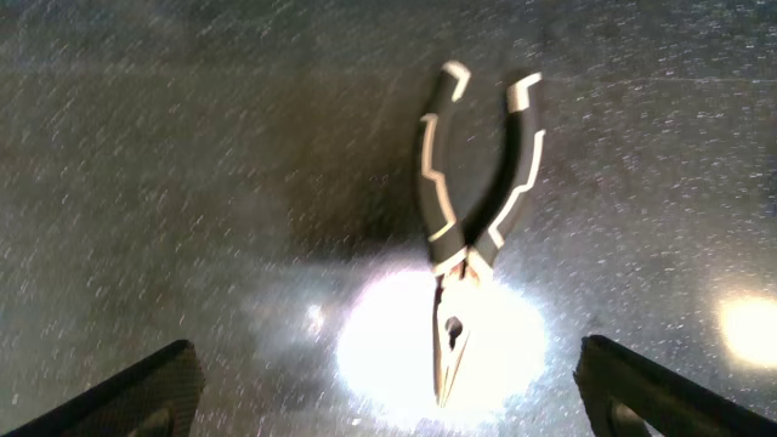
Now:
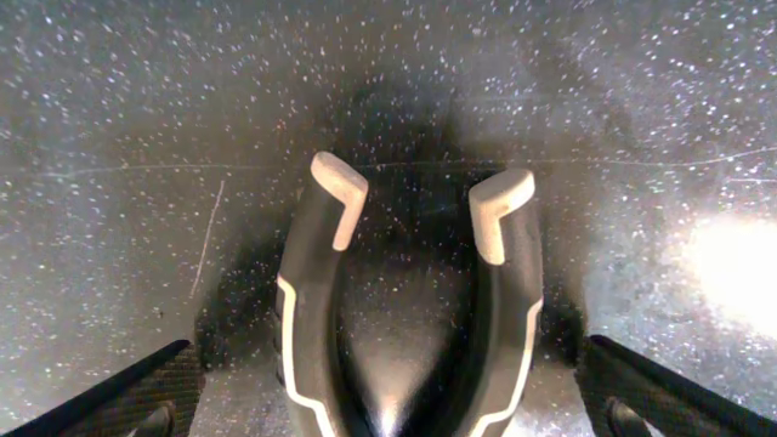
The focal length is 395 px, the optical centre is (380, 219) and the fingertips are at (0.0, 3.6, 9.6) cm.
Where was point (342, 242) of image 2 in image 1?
[456, 97]
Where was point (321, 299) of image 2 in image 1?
[445, 124]
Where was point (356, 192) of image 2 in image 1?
[463, 76]
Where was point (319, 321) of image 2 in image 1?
[444, 135]
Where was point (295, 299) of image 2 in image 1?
[435, 121]
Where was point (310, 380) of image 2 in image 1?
[437, 163]
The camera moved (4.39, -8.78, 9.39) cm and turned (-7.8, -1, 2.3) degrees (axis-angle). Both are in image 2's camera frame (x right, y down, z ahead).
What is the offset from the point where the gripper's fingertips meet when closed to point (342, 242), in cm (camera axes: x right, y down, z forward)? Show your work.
Same point in image 1: (456, 97)
Lens distortion: small
Without the rotation = (456, 97) rotated by (7.8, 1, -2.3) degrees = (461, 31)
Disparity in y = 31 - 242 = -211 px
Pixels from centre = 31 - 219 = -188 px
Depth = (focal length * move down - pixels from centre * move ahead) / disparity = (395 * (-8.78) - (-188) * 9.39) / (-211) = (-3468.1 - (-1765.32)) / (-211) = -1702.78 / (-211) = 8.1 cm
Right of the camera = (x - centre x) * depth / focal length = (342 - 380) * 8.1 / 395 = -0.8 cm
Down from the camera = (y - centre y) * depth / focal length = (242 - 219) * 8.1 / 395 = 0.5 cm
Offset = (right, down, depth) - fingertips = (-0.8, 0.5, 8.1) - (0.0, 3.6, 9.6) = (-0.8, -3.1, -1.5) cm
If I closed now, would that point be between the fingertips? no
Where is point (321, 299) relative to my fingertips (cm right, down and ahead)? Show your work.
Same point in image 1: (445, 124)
Lens distortion: small
Without the rotation = (445, 124) rotated by (7.8, 1, -2.3) degrees = (450, 62)
Disparity in y = 62 - 299 = -237 px
Pixels from centre = 62 - 219 = -157 px
Depth = (focal length * move down - pixels from centre * move ahead) / disparity = (395 * (-8.78) - (-157) * 9.39) / (-237) = (-3468.1 - (-1474.23)) / (-237) = -1993.87 / (-237) = 8.4 cm
Right of the camera = (x - centre x) * depth / focal length = (321 - 380) * 8.4 / 395 = -1.3 cm
Down from the camera = (y - centre y) * depth / focal length = (299 - 219) * 8.4 / 395 = 1.7 cm
Offset = (right, down, depth) - fingertips = (-1.3, 1.7, 8.4) - (0.0, 3.6, 9.6) = (-1.3, -1.9, -1.2) cm
If I closed now, would that point be between the fingertips? no
